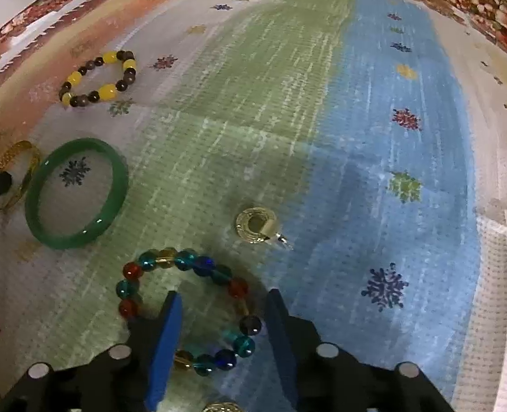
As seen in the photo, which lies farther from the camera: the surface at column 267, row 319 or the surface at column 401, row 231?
the surface at column 401, row 231
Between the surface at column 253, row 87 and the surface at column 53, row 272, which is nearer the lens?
the surface at column 53, row 272
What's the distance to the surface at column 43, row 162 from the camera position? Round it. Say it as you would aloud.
fifteen centimetres
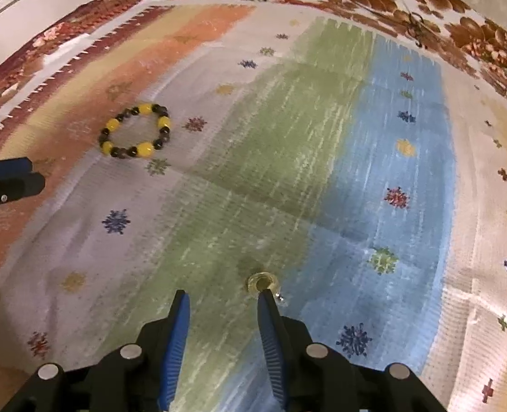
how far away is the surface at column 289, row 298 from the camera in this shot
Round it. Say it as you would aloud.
seventeen centimetres
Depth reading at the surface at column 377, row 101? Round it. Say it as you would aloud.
twenty-eight centimetres
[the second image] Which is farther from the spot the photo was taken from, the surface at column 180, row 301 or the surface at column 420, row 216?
the surface at column 420, row 216
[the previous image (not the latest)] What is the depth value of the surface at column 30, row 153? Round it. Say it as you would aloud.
sixteen centimetres
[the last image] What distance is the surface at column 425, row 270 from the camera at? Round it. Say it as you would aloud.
seventeen centimetres
